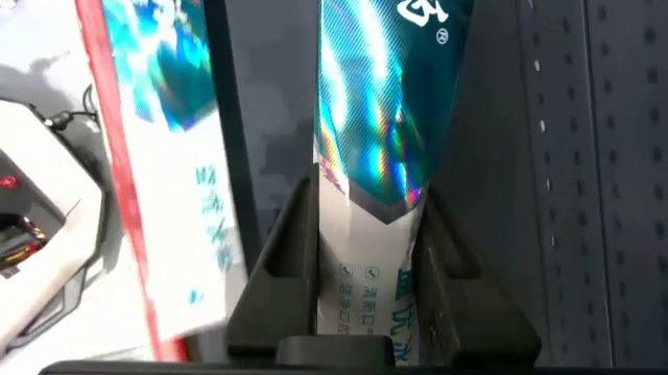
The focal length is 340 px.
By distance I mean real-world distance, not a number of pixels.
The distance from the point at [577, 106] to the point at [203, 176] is 26.1 cm.
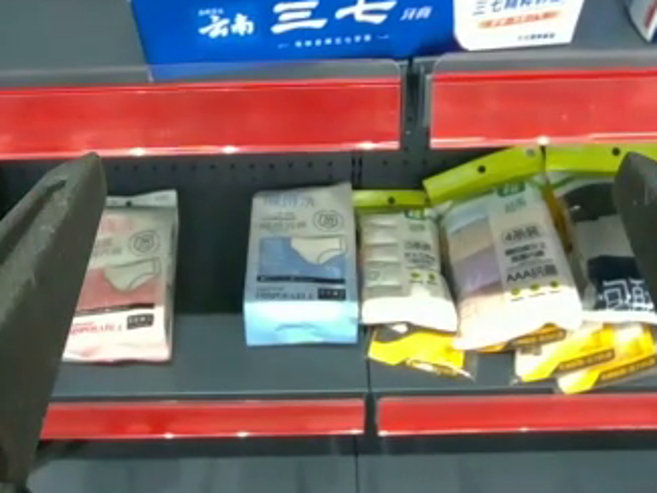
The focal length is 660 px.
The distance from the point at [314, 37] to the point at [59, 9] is 15.8 cm.
